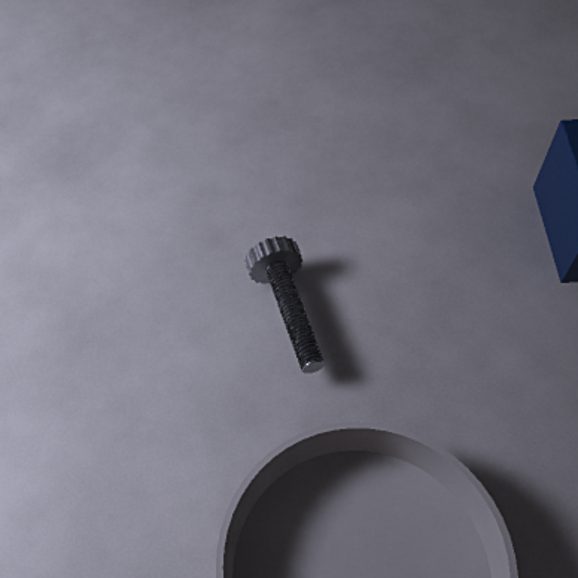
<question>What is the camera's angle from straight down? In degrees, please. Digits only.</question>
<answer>32</answer>
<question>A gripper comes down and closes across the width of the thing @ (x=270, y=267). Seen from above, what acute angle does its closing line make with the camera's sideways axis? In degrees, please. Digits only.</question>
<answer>15</answer>
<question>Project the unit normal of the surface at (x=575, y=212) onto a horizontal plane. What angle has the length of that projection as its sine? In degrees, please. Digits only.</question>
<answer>90</answer>
